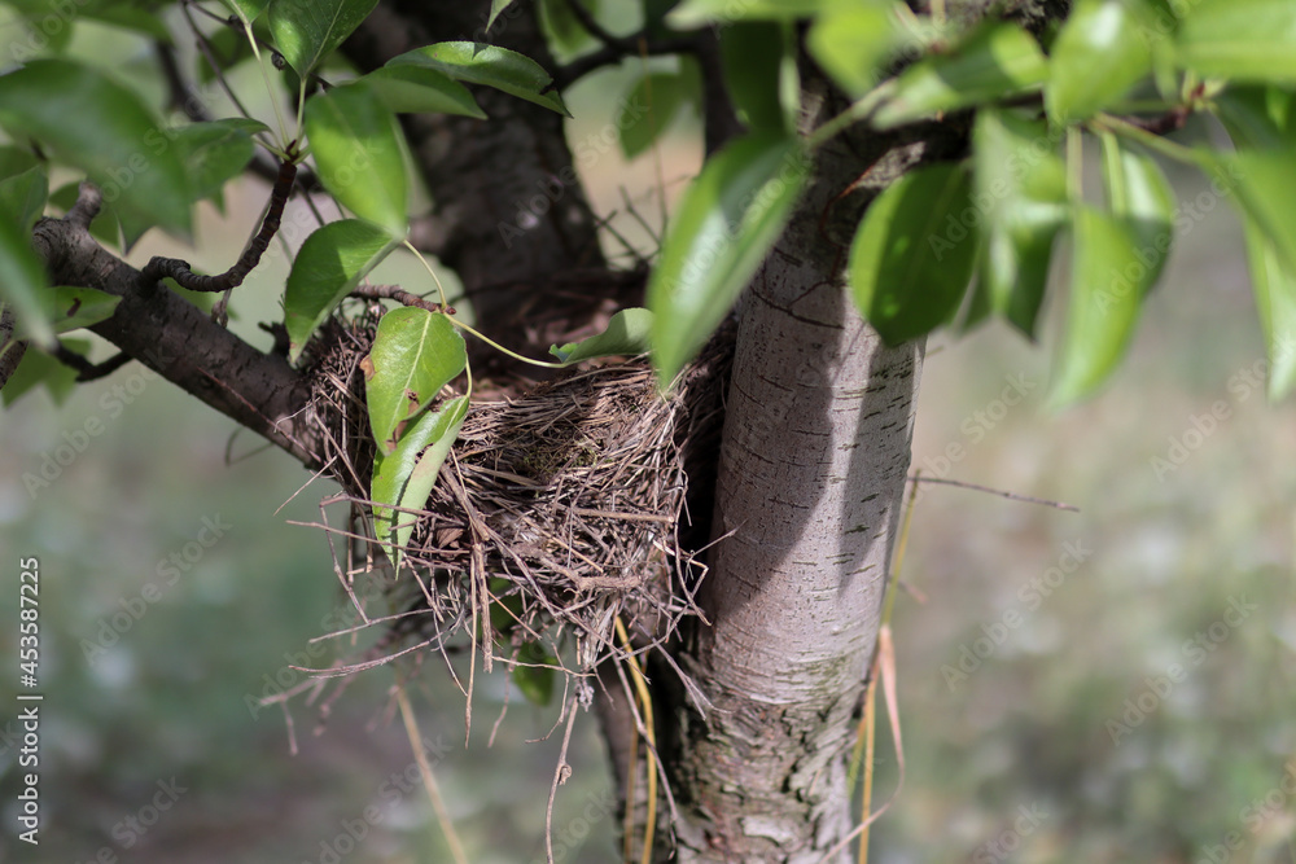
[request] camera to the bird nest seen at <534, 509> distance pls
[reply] 33.0 centimeters
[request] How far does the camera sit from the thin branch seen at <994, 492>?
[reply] 35.1 centimeters
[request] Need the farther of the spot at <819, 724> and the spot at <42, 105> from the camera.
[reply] The spot at <819, 724>
